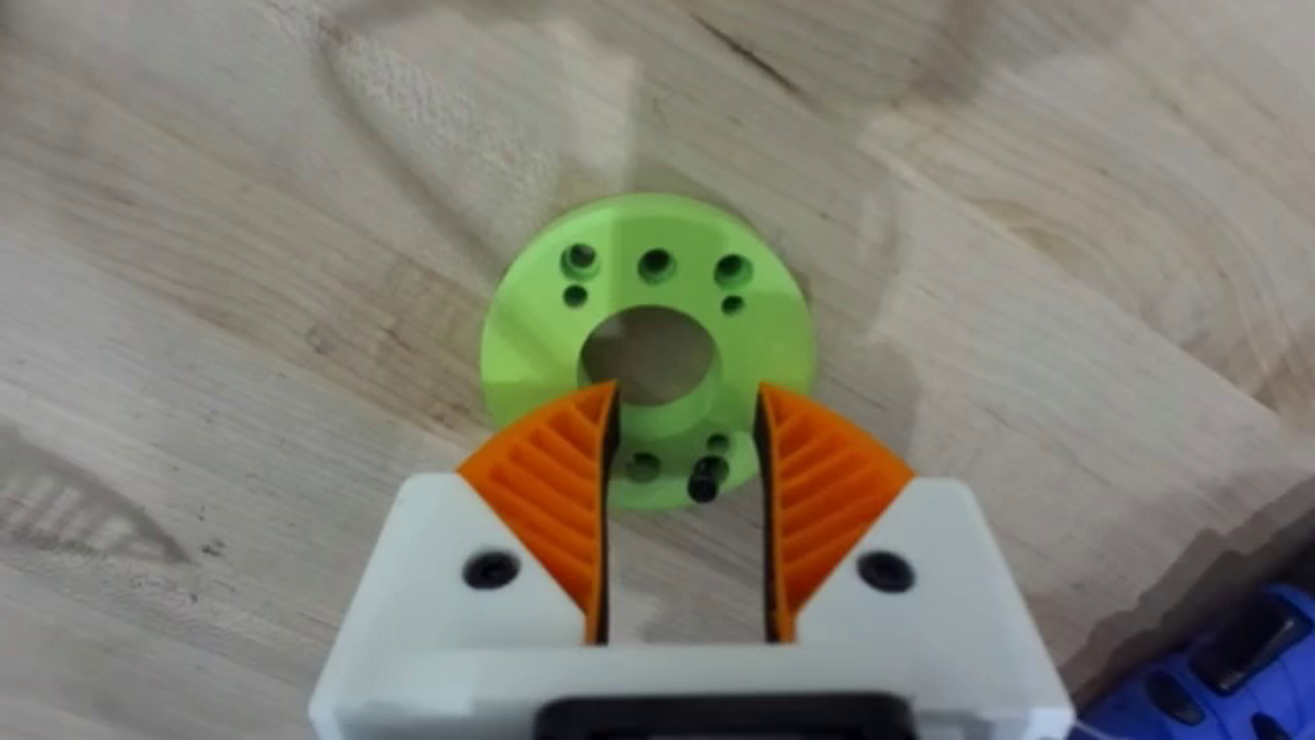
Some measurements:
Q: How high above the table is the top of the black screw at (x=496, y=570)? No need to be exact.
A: 122 mm
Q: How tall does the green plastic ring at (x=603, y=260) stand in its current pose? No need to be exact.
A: 21 mm
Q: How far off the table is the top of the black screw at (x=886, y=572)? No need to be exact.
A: 124 mm
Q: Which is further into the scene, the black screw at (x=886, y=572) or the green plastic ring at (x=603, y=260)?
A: the green plastic ring
